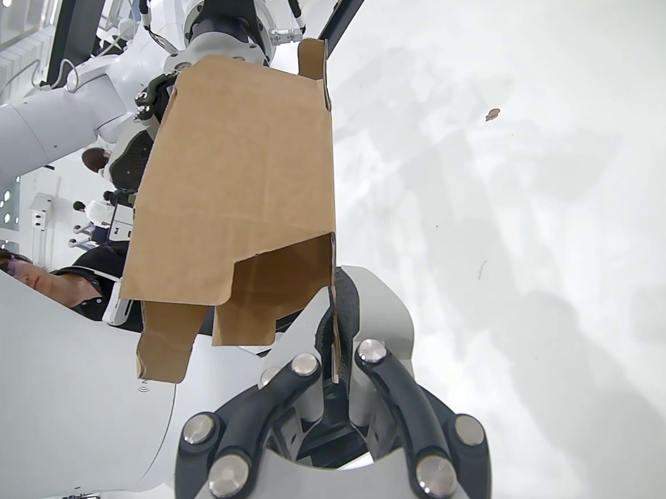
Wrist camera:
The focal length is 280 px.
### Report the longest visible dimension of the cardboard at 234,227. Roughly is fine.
The longest side of the cardboard at 234,227 is approximately 159mm.

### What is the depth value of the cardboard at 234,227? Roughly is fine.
The range from the camera to the cardboard at 234,227 is 112mm.

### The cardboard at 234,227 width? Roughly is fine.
The true width of the cardboard at 234,227 is 77mm.

